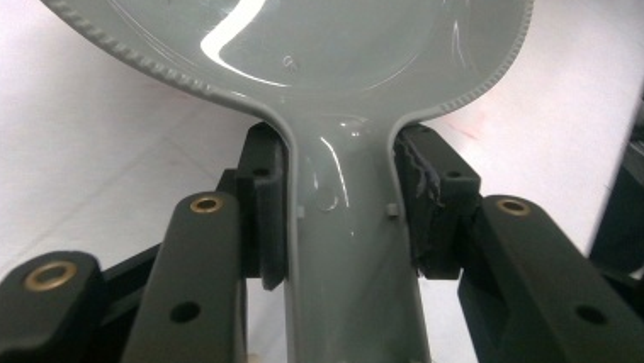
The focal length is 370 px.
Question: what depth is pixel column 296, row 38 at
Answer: 122 mm

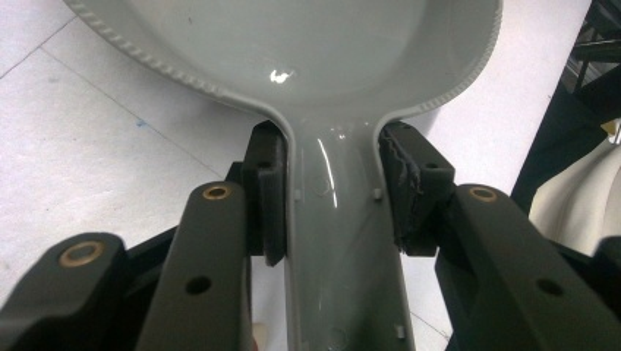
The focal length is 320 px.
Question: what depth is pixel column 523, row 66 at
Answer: 178 mm

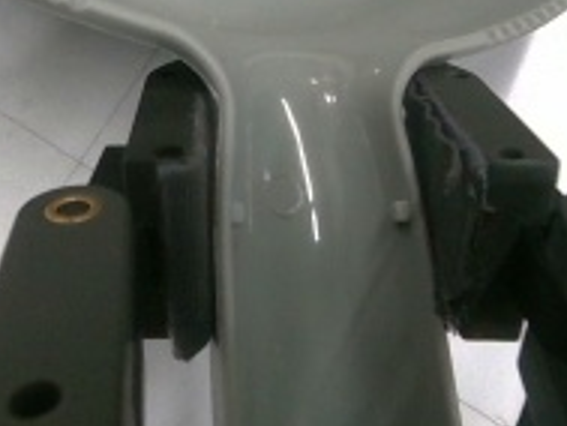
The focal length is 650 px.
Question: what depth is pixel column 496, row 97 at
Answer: 93 mm

